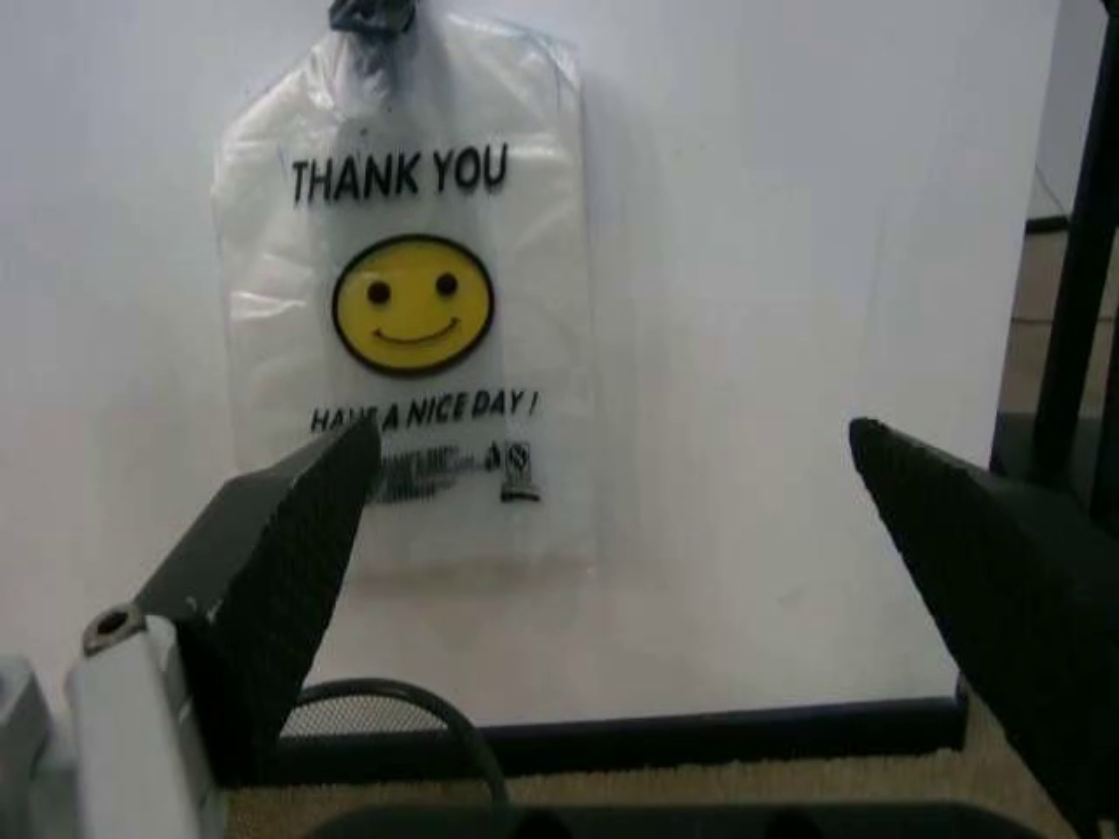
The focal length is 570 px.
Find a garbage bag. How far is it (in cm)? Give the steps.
Location: (411, 315)
Endpoints: (223, 299), (590, 279)
Apparent size = sqrt((590 - 223)**2 + (299 - 279)**2) = 368 px
Real size ~ 31.6 cm
Distance = focal length * real size / apparent size = 570 * 31.6 / 368 = 48.9 cm
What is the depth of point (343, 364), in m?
0.490
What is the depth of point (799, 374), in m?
0.508
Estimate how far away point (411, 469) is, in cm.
51.8
